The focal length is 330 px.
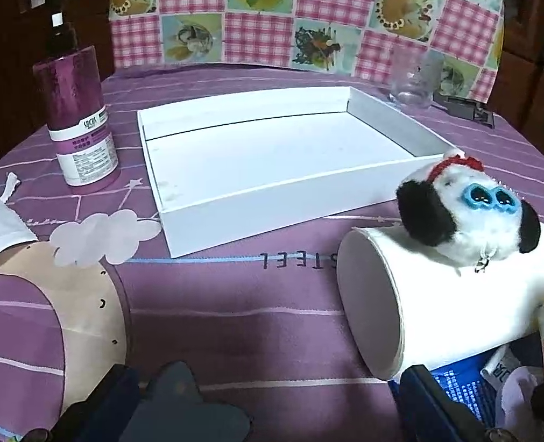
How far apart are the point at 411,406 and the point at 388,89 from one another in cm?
57.0

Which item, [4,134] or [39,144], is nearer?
[39,144]

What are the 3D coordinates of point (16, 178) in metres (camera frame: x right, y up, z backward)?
(-0.286, 0.061, -0.290)

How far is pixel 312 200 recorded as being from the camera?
228 millimetres

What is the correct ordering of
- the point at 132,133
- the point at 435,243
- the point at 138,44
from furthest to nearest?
the point at 138,44, the point at 132,133, the point at 435,243

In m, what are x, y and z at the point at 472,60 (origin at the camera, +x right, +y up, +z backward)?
(0.384, 0.332, -0.504)

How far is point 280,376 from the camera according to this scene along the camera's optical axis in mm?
148

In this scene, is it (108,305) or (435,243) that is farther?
(108,305)

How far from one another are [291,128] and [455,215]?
0.276m

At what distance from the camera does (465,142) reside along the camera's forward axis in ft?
1.301

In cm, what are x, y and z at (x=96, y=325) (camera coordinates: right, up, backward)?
(-10.3, -5.7, -16.6)

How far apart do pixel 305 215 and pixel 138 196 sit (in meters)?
0.141

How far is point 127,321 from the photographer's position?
169mm

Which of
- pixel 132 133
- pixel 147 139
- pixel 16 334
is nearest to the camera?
pixel 16 334

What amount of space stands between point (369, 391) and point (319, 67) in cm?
59.0

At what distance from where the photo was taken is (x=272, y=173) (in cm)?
29.0

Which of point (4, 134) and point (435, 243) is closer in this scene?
point (435, 243)

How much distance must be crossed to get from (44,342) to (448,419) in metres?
0.206

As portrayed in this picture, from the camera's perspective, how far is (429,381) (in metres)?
0.088

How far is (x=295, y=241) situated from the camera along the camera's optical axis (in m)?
0.223

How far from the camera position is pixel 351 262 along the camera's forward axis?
0.550 feet

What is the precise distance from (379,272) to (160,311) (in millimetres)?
121

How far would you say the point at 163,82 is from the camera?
0.549 m
